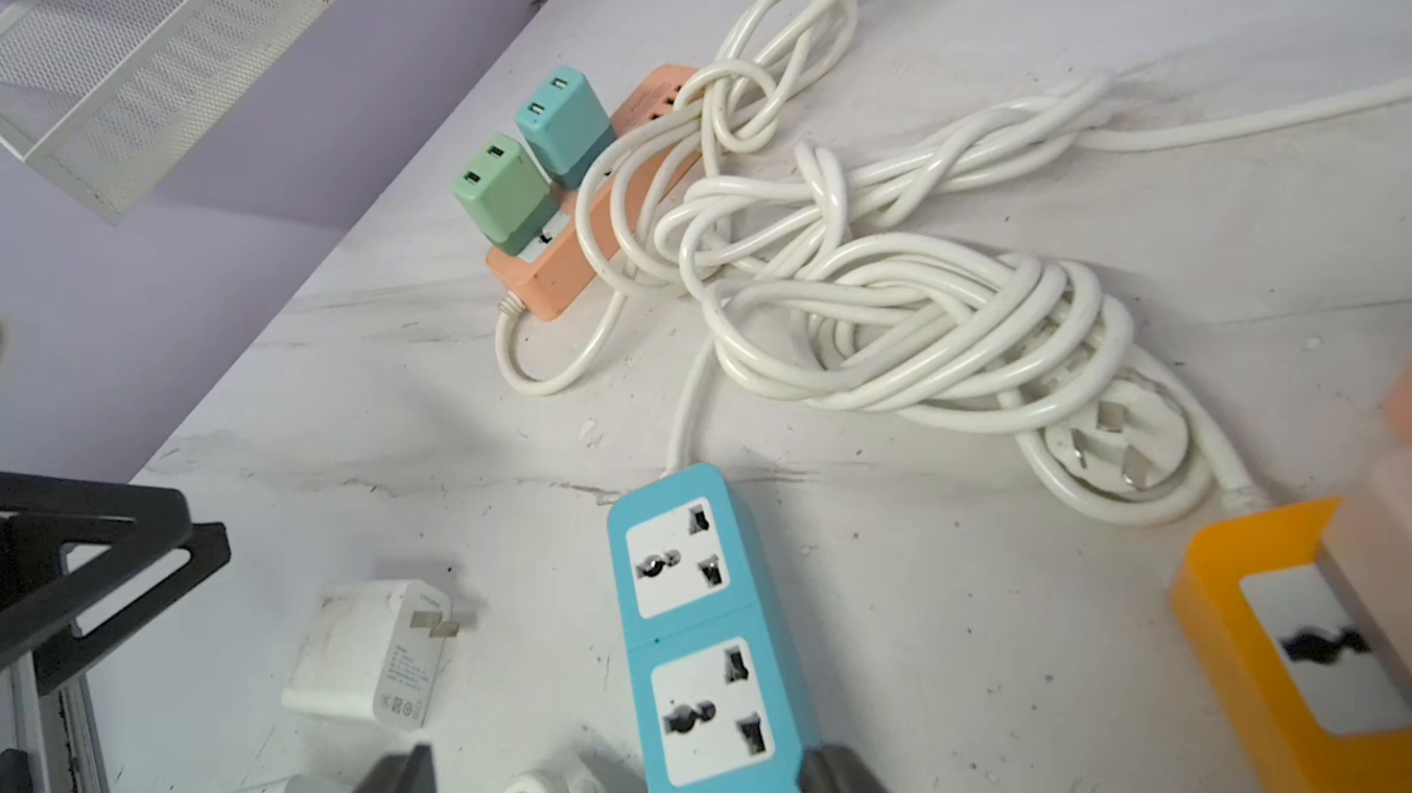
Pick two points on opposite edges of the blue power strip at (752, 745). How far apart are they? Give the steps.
Real span ~ 5.2 cm
Edge pixels: (645, 762), (815, 736)
Span in the image = sqrt((815 - 645)**2 + (762 - 736)**2) = 172 px
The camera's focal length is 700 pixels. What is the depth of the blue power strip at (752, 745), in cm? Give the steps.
Distance = focal length * real span / span in the image = 700 * 5.2 / 172 = 21.2 cm
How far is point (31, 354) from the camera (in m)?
0.538
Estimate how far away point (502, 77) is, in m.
0.598
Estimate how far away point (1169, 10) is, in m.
0.306
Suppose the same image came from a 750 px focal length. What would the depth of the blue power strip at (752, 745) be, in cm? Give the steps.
Distance = focal length * real span / span in the image = 750 * 5.2 / 172 = 22.7 cm
